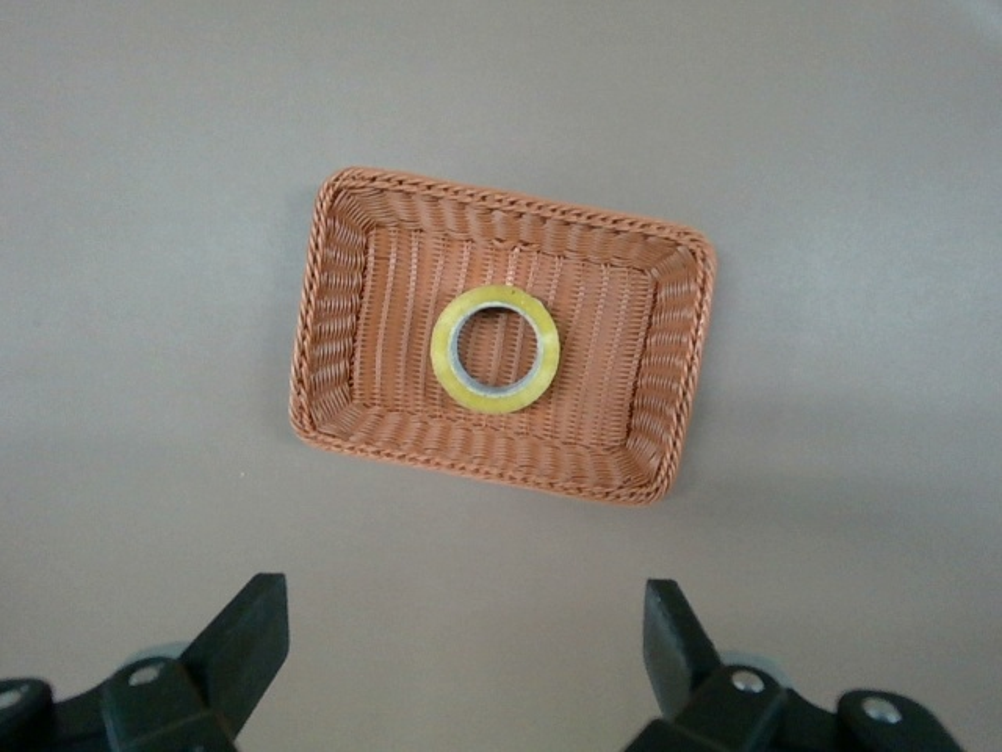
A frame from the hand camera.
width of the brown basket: 244 mm
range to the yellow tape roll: 541 mm
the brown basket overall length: 343 mm
